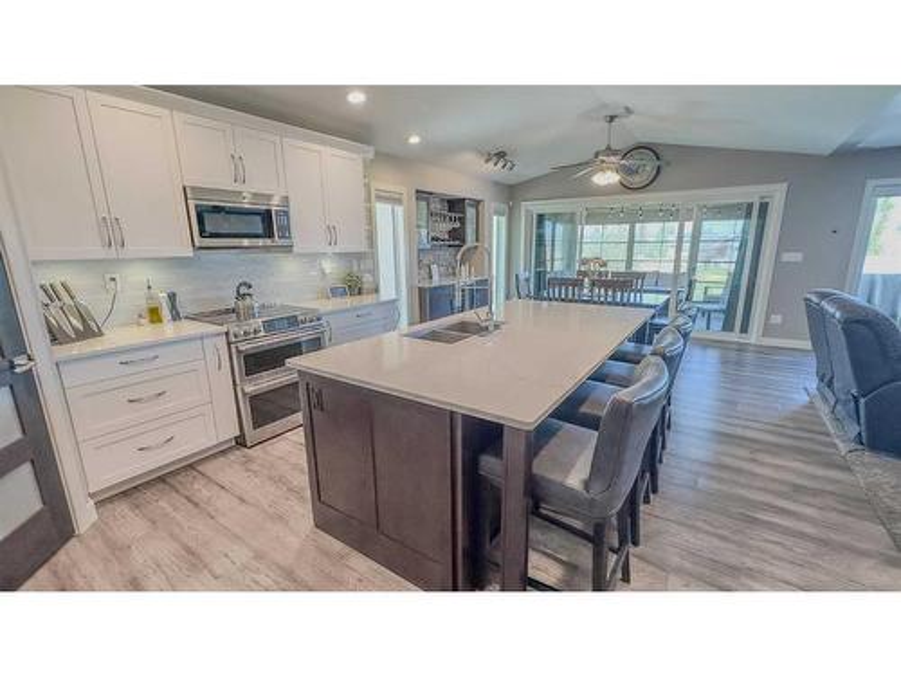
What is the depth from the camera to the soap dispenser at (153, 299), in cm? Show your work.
Edges: (148, 280), (156, 324)
Actual size parallel to the image plane ≈ 29.6 cm
Apparent size = √((156 - 148)² + (324 - 280)²) = 45 px
Focal length ≈ 390 px
Depth = focal length · actual size / apparent size = 390 · 29.6 / 45 = 256.5 cm
